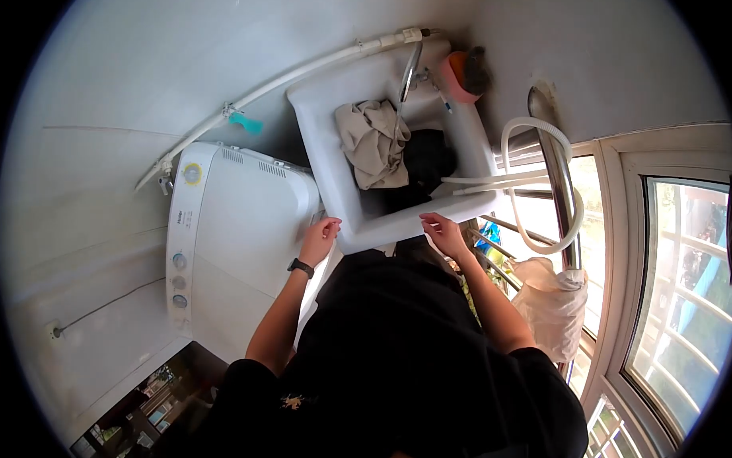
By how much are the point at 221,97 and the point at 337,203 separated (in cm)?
48.6

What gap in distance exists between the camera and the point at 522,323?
377 mm

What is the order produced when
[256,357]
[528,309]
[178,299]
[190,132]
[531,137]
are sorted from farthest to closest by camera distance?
[178,299]
[190,132]
[528,309]
[531,137]
[256,357]

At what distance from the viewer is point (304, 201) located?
25.17 inches

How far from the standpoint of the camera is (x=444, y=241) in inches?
21.51

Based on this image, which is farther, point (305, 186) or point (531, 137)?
point (305, 186)

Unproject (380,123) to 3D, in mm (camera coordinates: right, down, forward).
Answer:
(49, -361, 786)

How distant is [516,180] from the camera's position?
56.1 centimetres

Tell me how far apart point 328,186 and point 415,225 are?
0.29m

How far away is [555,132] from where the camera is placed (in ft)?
1.09

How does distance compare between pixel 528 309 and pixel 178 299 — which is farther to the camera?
pixel 178 299

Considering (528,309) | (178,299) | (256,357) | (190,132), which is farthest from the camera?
(178,299)

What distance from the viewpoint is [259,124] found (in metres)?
0.70

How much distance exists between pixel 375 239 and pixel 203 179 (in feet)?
1.90

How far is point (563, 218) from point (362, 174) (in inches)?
26.39

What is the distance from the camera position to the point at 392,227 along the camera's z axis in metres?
0.75

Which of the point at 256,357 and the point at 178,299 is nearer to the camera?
the point at 256,357

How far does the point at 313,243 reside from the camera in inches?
22.26

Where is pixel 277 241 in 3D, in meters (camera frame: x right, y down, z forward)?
(-0.249, 0.034, 0.655)

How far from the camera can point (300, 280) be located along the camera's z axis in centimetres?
50.2

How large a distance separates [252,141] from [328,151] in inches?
13.52

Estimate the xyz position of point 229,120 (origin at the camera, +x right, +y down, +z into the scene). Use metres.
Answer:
(-0.383, -0.302, 0.558)

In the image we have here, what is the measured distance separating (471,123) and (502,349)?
587mm
